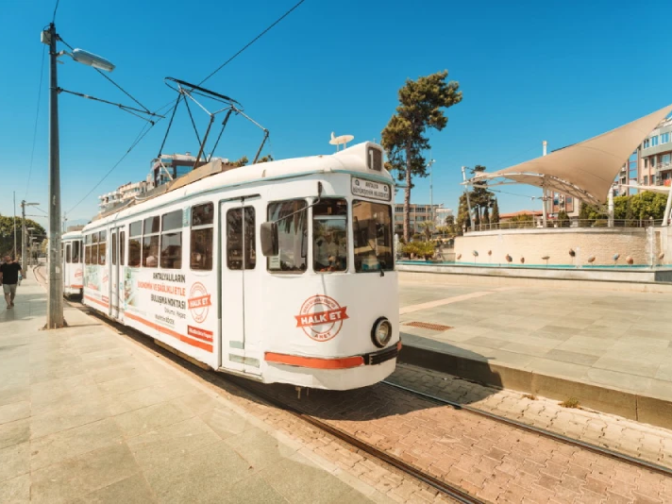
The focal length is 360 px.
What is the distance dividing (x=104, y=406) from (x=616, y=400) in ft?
23.1

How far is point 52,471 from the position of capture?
3.53m

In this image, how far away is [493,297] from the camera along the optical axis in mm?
14605

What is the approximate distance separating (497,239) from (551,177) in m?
12.1

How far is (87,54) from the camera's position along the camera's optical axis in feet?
31.6

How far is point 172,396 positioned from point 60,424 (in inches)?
52.6

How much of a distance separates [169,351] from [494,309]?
980cm

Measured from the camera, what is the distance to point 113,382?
593 cm

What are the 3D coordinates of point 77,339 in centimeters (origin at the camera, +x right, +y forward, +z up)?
(-649, 893, -219)

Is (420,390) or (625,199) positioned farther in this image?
(625,199)

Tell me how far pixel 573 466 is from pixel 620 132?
132 ft

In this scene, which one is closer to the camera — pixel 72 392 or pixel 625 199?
pixel 72 392

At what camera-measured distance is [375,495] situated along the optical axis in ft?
10.7

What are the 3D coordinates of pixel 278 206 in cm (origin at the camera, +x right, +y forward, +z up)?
(-77, 480, 62)

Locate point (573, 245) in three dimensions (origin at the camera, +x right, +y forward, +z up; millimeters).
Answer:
(18943, 28494, 494)

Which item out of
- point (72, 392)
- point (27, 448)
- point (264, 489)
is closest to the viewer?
point (264, 489)

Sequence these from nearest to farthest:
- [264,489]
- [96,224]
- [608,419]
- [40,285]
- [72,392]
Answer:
[264,489]
[608,419]
[72,392]
[96,224]
[40,285]

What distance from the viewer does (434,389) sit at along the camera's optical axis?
19.3ft

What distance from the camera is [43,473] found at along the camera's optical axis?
3.50 metres

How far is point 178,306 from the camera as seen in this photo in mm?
6297

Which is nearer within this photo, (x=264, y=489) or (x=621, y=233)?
(x=264, y=489)

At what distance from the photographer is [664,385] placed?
199 inches

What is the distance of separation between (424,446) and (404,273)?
20.2 metres
